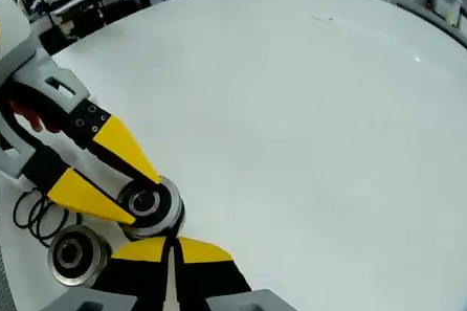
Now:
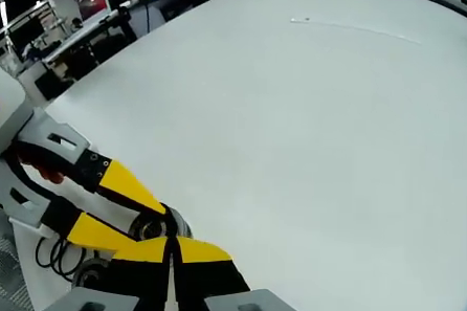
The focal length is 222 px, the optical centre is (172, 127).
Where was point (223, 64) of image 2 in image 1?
[240, 43]
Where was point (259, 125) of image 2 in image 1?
[272, 109]
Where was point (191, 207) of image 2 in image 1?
[190, 183]
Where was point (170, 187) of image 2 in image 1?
[170, 158]
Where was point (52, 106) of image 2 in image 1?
[53, 57]
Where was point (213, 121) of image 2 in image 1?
[224, 97]
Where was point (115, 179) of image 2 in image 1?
[111, 137]
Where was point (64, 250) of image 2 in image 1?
[45, 211]
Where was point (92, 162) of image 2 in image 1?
[89, 114]
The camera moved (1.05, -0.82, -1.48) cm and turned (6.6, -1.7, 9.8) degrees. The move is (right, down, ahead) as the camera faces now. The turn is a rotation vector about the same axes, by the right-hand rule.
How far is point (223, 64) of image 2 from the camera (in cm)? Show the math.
In image 1: (240, 43)
Lens distortion: too large to triangulate
Depth by eye ≈ 30.8 cm
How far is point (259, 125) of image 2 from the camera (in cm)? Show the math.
In image 1: (272, 109)
Lens distortion: too large to triangulate
Depth by eye ≈ 19.3 cm
